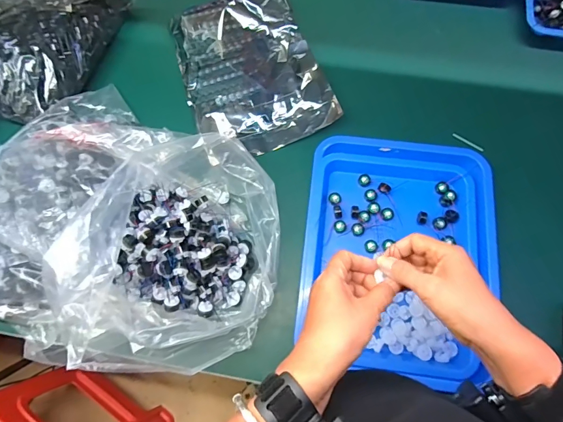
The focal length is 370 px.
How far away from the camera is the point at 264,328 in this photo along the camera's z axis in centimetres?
59.4

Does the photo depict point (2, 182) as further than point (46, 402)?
No

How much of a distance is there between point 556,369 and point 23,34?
0.893 metres

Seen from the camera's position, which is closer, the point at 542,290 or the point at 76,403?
the point at 542,290

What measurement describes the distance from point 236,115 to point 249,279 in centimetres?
29.7

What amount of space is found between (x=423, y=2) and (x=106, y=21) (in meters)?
0.653

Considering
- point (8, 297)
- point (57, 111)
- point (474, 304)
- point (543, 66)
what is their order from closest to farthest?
point (474, 304)
point (8, 297)
point (57, 111)
point (543, 66)

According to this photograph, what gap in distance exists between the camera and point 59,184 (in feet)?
1.966

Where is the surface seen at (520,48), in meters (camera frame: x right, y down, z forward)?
(0.493, -0.334, 0.744)

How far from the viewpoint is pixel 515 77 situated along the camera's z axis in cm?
75.9

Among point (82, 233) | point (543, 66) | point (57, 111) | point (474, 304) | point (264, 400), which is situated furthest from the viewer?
point (543, 66)

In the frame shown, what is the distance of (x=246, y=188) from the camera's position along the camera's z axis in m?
0.623

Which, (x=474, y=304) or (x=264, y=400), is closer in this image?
(x=264, y=400)

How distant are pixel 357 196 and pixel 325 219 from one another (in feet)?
0.232

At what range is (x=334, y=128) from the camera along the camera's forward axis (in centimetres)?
79.6

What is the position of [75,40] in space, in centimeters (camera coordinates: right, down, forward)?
(-38.3, -31.7, 69.0)

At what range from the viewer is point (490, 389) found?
35.0 cm

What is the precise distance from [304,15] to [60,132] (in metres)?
0.587

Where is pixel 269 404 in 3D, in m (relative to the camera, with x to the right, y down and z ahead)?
(-0.009, 0.146, 0.291)

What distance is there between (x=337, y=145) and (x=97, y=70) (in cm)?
53.3

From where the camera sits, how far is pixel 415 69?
0.826 metres

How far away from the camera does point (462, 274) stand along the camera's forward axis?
1.106 ft

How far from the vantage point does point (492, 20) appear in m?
0.735
